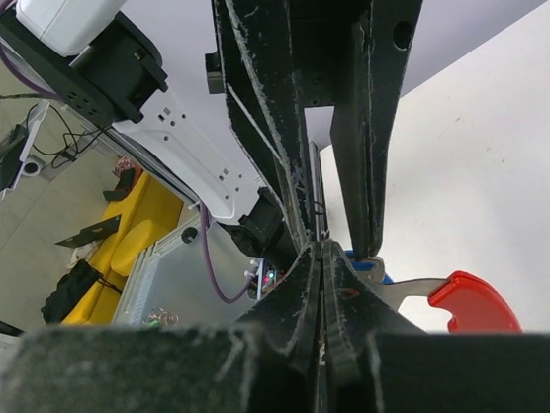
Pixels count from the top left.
Of the point at (397,115) and the point at (18,308), the camera is farther from the point at (18,308).
Of the point at (434,313) and the point at (268,38), the camera is farther from the point at (434,313).
Of the point at (260,313) and the point at (116,187), the camera is farther from the point at (116,187).
The Euclidean distance from the point at (260,313) to the point at (116,187) measures 375.0cm.
From the viewpoint of this photo, the point at (23,262) is 279.5cm away.
Between the point at (434,313) and the point at (268,38), the distance is 40.2cm.
